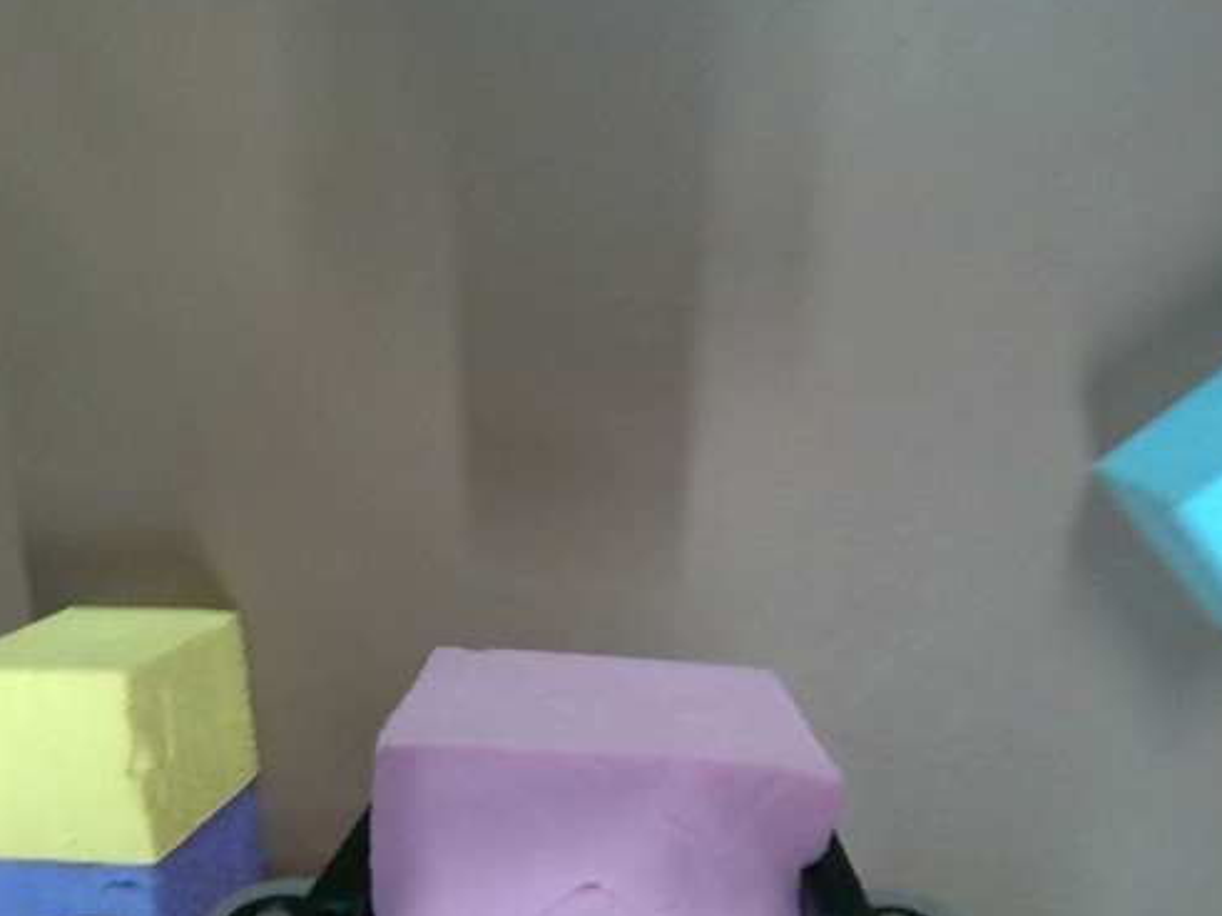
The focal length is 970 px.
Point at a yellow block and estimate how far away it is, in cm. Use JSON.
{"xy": [93, 728], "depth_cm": 26.6}
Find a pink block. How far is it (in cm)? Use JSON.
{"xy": [601, 825], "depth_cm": 12.1}
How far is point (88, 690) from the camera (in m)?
0.264
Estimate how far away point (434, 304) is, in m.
0.291
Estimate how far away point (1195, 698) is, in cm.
28.9
